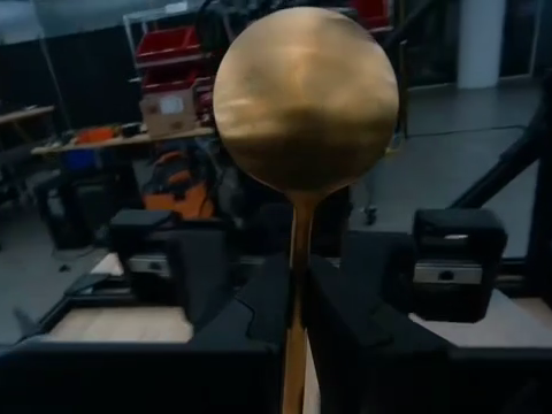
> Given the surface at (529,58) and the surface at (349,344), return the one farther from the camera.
surface at (529,58)
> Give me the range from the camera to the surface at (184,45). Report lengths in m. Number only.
3.62
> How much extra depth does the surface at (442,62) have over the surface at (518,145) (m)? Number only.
4.78
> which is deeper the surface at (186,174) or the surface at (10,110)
surface at (10,110)
